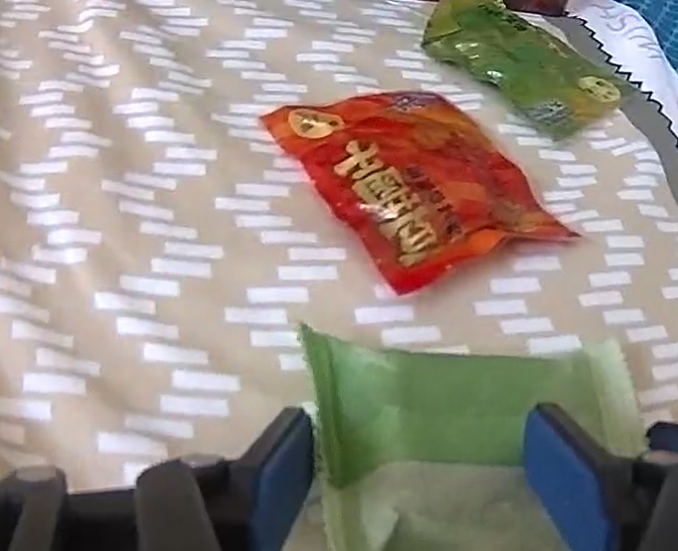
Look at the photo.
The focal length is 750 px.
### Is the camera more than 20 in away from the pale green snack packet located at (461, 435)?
no

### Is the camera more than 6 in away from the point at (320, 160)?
yes

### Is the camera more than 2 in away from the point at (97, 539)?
yes

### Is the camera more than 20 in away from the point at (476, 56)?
no

